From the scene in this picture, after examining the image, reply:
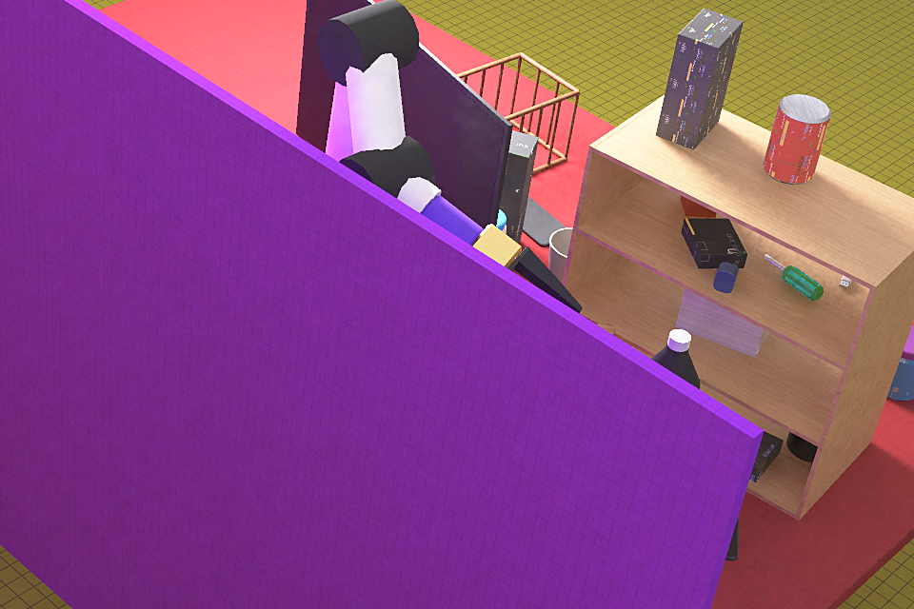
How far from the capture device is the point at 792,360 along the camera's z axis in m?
2.737

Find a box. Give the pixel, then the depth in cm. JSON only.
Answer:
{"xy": [699, 78], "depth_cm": 256.9}

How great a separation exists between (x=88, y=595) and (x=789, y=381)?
1272 millimetres

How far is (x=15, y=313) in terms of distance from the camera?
2.914m

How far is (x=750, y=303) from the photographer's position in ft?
8.515

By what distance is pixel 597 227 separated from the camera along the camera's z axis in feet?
8.852

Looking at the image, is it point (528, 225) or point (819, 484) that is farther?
point (528, 225)

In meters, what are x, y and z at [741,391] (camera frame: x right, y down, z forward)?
(0.416, 0.128, 2.662)

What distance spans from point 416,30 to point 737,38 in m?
0.480

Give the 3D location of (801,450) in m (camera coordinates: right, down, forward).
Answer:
(0.523, 0.222, 2.761)

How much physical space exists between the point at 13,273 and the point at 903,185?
2.588 meters

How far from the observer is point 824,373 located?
2.720m

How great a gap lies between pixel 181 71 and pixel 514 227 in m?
0.852

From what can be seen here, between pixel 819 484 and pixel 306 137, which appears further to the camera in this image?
pixel 306 137

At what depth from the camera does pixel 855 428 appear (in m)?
2.706

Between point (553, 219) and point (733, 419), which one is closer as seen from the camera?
point (733, 419)

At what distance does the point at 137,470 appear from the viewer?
284.5 cm

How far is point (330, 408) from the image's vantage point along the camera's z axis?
242.5 centimetres
